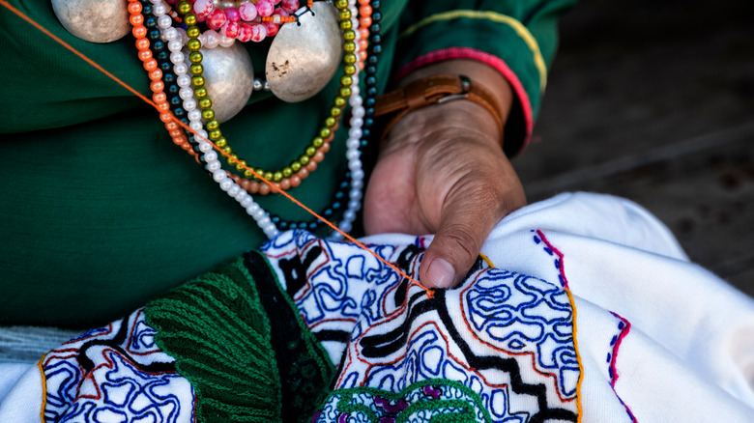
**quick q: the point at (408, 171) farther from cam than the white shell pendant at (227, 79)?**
yes

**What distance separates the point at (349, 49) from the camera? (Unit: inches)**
21.1 in

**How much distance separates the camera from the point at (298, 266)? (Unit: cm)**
51.7 cm

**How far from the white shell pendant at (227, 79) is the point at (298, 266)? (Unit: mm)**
109 mm

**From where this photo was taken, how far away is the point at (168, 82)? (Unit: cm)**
48.3 cm

